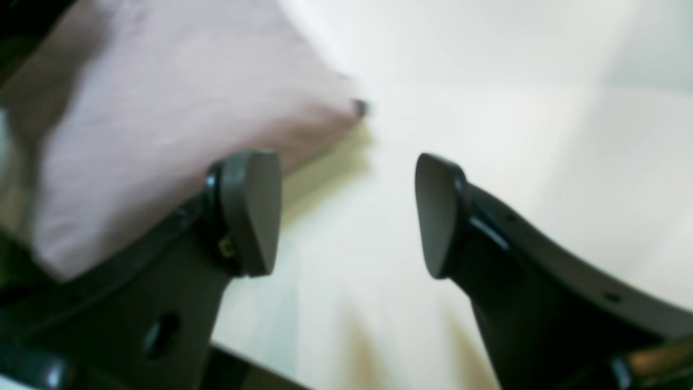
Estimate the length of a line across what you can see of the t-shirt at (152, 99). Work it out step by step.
Actual size ≈ 20.3 cm
Opposite edges: (34, 160), (294, 28)
Size in pixels = √((294 - 34)² + (160 - 28)²) = 292 px
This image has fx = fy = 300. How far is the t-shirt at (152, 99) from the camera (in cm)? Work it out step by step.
Depth = focal length · actual size / size in pixels = 300 · 20.3 / 292 = 20.9 cm
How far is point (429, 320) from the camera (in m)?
0.20
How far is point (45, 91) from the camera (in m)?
0.21
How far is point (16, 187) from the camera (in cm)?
19.7
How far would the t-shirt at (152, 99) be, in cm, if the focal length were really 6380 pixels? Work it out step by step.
Depth = focal length · actual size / size in pixels = 6380 · 20.3 / 292 = 443.5 cm
